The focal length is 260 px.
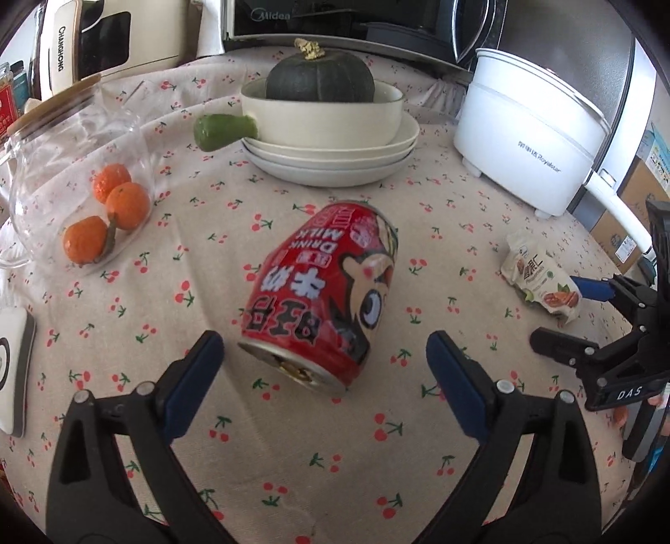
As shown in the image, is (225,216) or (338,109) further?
(225,216)

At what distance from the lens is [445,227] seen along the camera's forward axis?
195 millimetres

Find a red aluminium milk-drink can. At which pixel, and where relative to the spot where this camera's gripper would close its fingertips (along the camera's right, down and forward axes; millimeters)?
(320,293), offset (-1, -24, -39)

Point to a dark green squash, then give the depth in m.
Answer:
(320, 79), 0.164 m

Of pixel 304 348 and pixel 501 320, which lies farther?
pixel 501 320

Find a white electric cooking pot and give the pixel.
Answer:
(528, 137)

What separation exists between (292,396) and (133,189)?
182 millimetres

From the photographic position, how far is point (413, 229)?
0.191m

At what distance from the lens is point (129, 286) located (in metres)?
0.129

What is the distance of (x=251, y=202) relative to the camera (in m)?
0.189

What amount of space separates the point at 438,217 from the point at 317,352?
17.1cm

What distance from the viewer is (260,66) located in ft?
0.733

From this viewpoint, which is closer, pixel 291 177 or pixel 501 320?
pixel 501 320

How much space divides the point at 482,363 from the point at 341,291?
107 mm

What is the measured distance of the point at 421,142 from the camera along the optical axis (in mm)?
322

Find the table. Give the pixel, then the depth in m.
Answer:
(335, 460), 0.089 m

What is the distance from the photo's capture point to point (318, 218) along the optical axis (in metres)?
0.124

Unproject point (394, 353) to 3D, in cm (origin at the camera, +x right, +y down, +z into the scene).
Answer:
(3.7, 4.8, 12.7)

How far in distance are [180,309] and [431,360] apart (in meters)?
0.131

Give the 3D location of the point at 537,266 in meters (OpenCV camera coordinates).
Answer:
(0.188, 0.003, 0.169)

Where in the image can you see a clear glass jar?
[79, 185]

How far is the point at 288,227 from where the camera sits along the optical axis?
177mm
